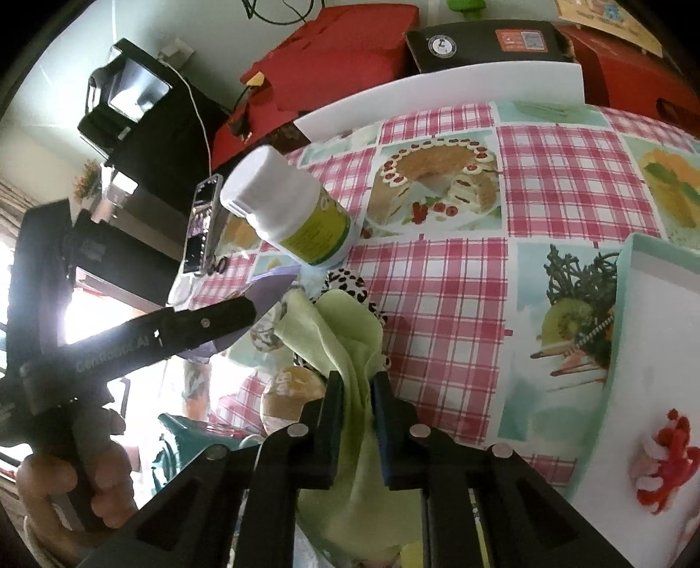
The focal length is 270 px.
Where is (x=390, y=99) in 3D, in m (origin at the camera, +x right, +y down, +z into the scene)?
(0.043, -0.256, 0.255)

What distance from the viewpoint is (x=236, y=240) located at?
317 mm

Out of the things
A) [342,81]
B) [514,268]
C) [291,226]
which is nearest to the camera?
[514,268]

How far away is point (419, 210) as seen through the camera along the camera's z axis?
0.188 metres

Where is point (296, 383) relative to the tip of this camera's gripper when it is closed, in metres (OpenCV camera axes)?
(-0.032, 0.004, 0.009)

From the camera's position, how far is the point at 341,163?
25.9 centimetres

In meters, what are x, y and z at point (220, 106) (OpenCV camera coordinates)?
(-0.368, -0.552, 0.511)

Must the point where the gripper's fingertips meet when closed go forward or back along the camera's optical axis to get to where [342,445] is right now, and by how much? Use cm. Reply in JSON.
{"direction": "back", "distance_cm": 2.8}

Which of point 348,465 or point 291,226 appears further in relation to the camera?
point 291,226

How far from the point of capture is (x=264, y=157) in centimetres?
13.7

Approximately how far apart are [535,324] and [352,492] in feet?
0.396

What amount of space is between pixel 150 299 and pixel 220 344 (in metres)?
0.647

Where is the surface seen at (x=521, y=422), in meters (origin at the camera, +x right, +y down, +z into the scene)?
(0.083, 0.057, 0.107)

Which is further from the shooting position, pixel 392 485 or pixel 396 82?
pixel 396 82

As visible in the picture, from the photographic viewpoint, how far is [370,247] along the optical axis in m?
0.201

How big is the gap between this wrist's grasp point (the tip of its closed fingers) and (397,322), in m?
0.052

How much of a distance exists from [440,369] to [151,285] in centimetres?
73.6

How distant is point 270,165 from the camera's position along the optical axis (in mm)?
137

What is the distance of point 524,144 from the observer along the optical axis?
15.4 cm

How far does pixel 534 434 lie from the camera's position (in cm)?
10.0

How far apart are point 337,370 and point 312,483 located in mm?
56

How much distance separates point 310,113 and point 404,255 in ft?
0.966

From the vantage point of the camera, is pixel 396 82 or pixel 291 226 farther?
pixel 396 82

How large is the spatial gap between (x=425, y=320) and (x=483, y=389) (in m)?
0.054

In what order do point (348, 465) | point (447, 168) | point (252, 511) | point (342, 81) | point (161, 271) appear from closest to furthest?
1. point (252, 511)
2. point (348, 465)
3. point (447, 168)
4. point (342, 81)
5. point (161, 271)

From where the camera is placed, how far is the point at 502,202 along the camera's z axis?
0.153 metres

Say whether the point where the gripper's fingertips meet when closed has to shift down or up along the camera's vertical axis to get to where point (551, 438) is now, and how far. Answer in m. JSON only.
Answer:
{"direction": "down", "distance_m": 0.028}
